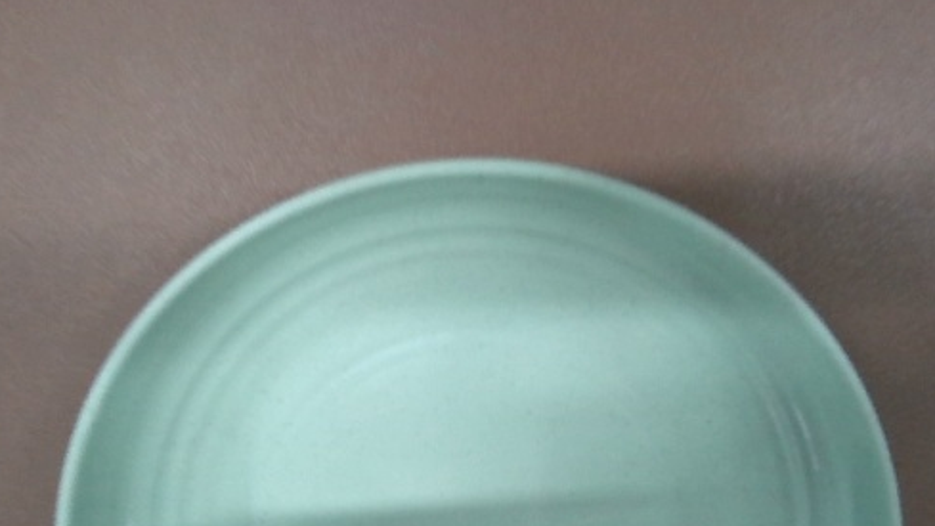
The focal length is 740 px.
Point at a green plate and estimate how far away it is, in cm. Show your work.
Pixel: (239, 343)
Opposite edges: (60, 490), (895, 490)
Span in pixels = 895 - 60 = 835 px
Real span ≈ 19.1 cm
Distance from the camera = focal length * real span / span in pixels = 740 * 19.1 / 835 = 16.9 cm
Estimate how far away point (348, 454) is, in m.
0.192
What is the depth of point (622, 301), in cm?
18.0
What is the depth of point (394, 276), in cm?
17.9
